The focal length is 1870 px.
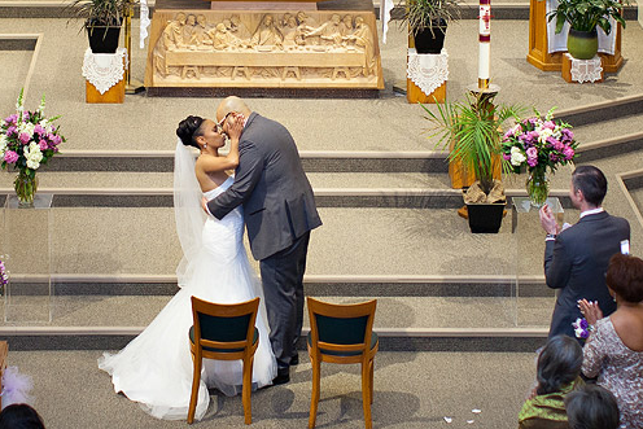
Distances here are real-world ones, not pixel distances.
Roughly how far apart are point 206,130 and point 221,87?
13.2 feet

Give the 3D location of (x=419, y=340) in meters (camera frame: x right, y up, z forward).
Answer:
(0.55, -0.71, 10.65)

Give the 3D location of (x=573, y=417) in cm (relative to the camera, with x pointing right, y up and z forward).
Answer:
(85, -69, 641)

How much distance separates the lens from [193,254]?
9.83m

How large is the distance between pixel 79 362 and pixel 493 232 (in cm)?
291

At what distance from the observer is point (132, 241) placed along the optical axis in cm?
1154

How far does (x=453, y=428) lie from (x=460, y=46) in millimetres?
5916

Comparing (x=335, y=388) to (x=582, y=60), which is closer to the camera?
(x=335, y=388)

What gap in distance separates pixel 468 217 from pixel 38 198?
2822 millimetres

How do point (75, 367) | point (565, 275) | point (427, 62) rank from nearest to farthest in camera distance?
point (565, 275)
point (75, 367)
point (427, 62)

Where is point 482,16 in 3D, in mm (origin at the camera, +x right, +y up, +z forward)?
(1014, 1248, 11793)

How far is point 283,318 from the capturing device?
9910 mm

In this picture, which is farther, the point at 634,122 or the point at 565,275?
the point at 634,122

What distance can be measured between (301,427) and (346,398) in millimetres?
457

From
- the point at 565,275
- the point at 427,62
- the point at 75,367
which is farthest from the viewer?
the point at 427,62

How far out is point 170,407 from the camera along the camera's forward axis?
9.67 m

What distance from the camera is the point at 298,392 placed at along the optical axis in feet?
32.6

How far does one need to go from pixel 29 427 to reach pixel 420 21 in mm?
7699

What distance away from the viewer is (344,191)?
39.6 feet

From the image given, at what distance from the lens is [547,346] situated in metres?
7.14

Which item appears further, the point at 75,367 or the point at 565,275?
the point at 75,367

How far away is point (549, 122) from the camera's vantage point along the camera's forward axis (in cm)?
1136

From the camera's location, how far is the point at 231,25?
13.6 m
